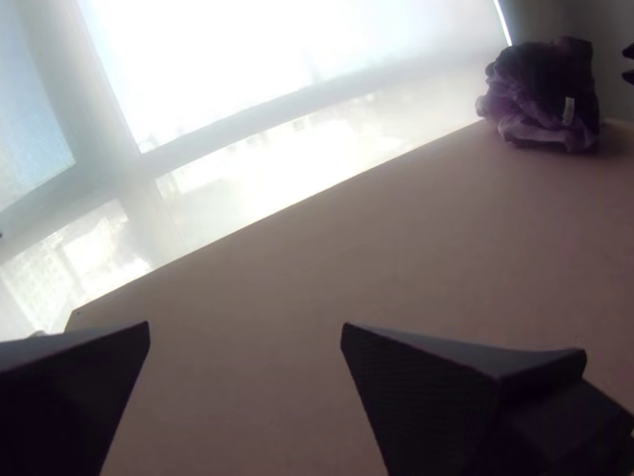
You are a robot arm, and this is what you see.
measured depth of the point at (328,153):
74.3 cm
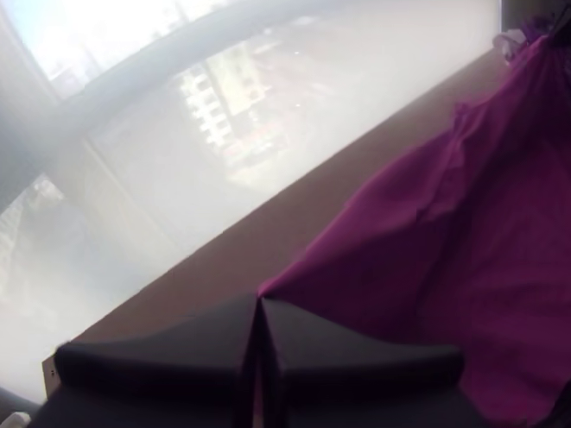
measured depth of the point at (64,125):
28.5 cm
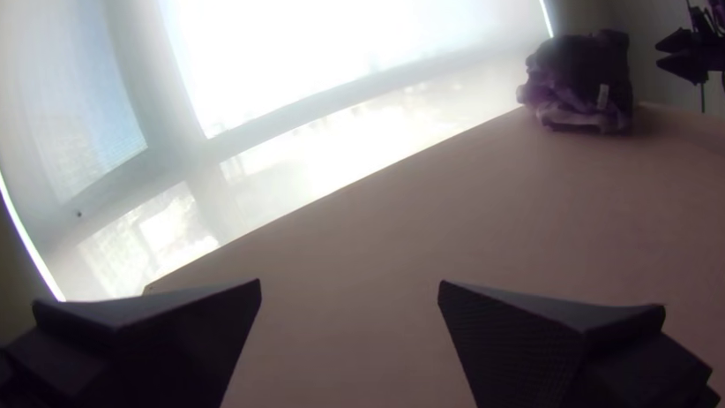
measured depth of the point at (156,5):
45.2 cm
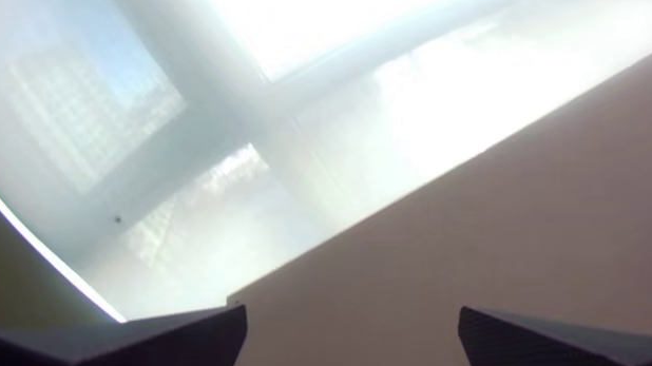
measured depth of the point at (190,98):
55.7 cm
